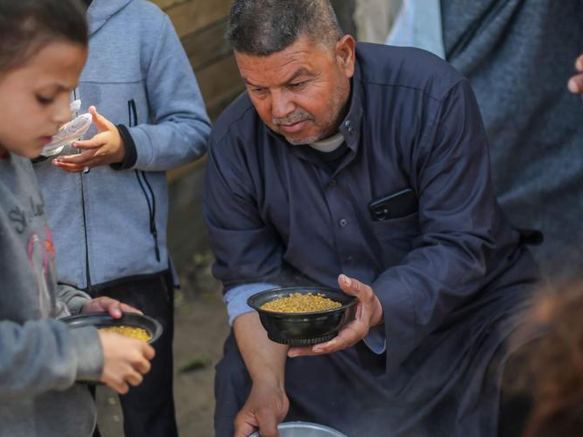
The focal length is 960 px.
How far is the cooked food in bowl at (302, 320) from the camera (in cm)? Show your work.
Opposite edges: (247, 304), (355, 304)
Physical size ≈ 27.8 cm
Apparent size = 355 - 247 = 108 px
Distance from the camera = focal length * physical size / apparent size = 960 * 27.8 / 108 = 247.1 cm
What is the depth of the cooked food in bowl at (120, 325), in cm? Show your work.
Opposite edges: (62, 318), (159, 338)
Physical size ≈ 22.0 cm
Apparent size = sqrt((159 - 62)^2 + (338 - 318)^2) = 99 px
Distance from the camera = focal length * physical size / apparent size = 960 * 22.0 / 99 = 213.3 cm
